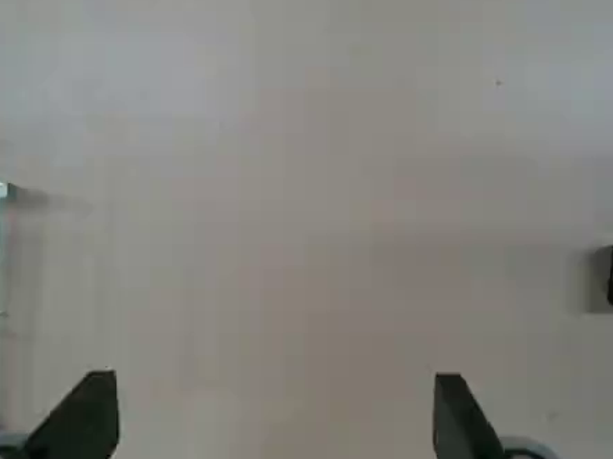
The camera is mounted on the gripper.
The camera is 59.1 cm above the table.
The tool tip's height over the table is 44.6 cm.
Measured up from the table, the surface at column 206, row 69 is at 0.0 cm.
